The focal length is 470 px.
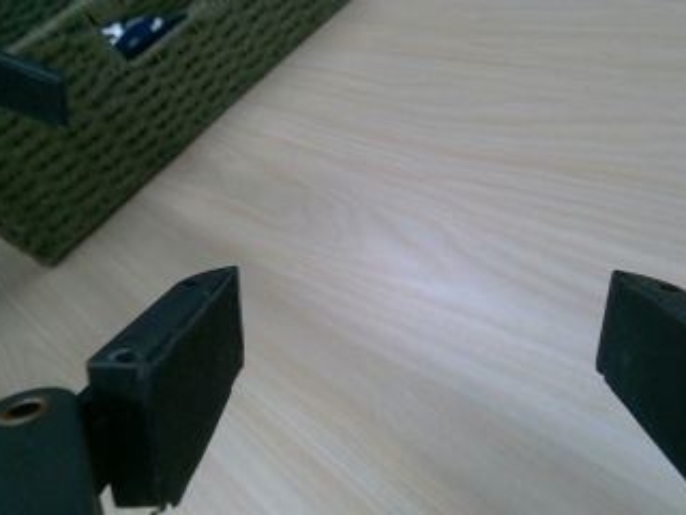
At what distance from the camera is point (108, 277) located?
0.34m

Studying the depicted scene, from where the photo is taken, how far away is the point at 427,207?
0.855 feet

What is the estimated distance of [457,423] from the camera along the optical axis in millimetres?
186

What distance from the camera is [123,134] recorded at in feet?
1.20

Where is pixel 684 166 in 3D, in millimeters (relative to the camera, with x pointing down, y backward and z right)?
(-44, -213, 166)

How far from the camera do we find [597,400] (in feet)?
0.56

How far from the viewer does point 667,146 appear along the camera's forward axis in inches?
8.78

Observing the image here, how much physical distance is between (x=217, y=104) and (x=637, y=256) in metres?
0.34

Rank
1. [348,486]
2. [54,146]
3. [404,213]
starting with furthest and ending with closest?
[54,146] → [404,213] → [348,486]

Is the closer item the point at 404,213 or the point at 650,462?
the point at 650,462

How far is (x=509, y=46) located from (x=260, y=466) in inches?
12.12

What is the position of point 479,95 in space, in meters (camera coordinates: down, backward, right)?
(-0.107, -0.301, 0.090)

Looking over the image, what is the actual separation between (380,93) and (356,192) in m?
0.10

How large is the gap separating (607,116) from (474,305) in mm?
137

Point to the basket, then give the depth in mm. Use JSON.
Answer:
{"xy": [103, 140], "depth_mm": 357}

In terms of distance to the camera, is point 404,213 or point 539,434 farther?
point 404,213

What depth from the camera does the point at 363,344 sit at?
22.5 centimetres

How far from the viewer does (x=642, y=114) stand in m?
0.24
